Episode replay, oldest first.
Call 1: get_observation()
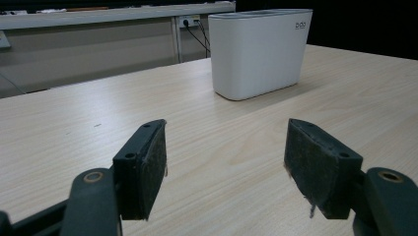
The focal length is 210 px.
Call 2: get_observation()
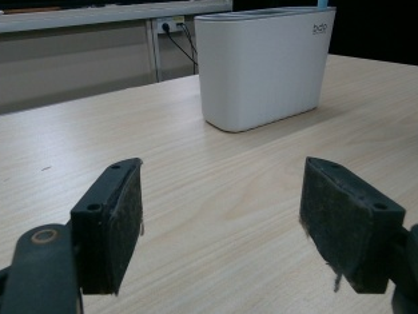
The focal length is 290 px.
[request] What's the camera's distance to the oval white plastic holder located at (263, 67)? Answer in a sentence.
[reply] Its depth is about 11.1 in.
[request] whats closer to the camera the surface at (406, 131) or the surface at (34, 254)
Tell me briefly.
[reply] the surface at (34, 254)
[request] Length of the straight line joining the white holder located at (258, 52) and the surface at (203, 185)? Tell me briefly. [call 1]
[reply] Looks like 7.5 in.
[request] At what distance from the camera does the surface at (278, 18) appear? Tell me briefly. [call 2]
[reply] Around 10.4 in.
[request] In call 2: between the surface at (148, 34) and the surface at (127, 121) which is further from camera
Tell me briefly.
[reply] The surface at (148, 34), by depth.
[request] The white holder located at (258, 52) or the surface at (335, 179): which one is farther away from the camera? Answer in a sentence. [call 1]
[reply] The more distant is the white holder located at (258, 52).
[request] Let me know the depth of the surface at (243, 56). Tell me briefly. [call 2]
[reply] Roughly 10.5 in.
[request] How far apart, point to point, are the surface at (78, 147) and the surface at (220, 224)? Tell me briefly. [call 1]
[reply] Approximately 6.8 in.
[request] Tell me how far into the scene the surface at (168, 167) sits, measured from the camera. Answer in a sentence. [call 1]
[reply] It's 7.6 in away.
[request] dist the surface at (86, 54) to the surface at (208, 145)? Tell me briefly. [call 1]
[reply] 54.0 in or so.
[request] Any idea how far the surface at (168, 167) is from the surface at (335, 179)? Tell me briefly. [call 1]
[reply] Roughly 5.8 in in a straight line.
